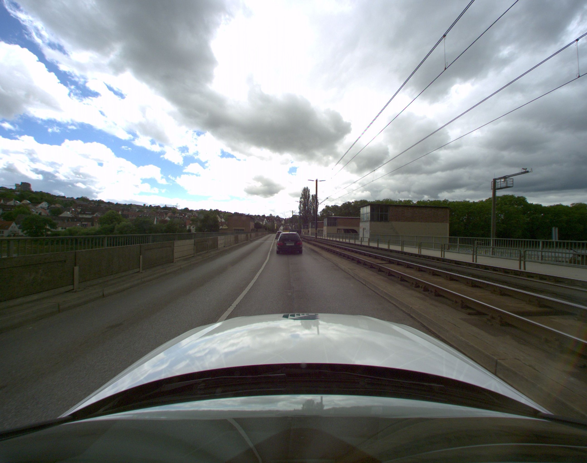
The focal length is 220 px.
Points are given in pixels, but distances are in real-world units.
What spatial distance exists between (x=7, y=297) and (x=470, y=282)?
388 inches

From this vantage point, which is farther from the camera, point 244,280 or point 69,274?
point 244,280

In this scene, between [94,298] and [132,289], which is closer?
[94,298]

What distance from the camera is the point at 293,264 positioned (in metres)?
9.89

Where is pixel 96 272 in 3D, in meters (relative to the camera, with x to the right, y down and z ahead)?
(-5.09, 1.06, 5.55)

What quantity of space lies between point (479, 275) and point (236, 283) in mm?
7076

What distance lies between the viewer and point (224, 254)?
46.9 ft

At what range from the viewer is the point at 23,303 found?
13.5 ft

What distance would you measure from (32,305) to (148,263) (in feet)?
11.6

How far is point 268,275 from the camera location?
25.2 feet

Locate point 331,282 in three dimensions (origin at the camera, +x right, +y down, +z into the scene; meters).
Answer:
(1.02, 1.55, 6.53)

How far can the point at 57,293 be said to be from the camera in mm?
4652

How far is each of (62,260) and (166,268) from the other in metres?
3.36

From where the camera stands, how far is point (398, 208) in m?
31.9

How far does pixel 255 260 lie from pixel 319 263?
341cm

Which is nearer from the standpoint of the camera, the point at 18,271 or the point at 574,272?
the point at 18,271

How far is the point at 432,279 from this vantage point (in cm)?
653

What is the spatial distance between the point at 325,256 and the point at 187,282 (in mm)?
7454

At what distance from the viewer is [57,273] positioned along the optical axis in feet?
15.2

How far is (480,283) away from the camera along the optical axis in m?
5.58

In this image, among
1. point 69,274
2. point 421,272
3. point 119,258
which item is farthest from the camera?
point 421,272

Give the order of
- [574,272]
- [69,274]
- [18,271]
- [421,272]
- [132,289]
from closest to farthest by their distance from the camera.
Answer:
[18,271] → [69,274] → [132,289] → [421,272] → [574,272]

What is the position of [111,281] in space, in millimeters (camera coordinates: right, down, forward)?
(-5075, 1385, 6004)
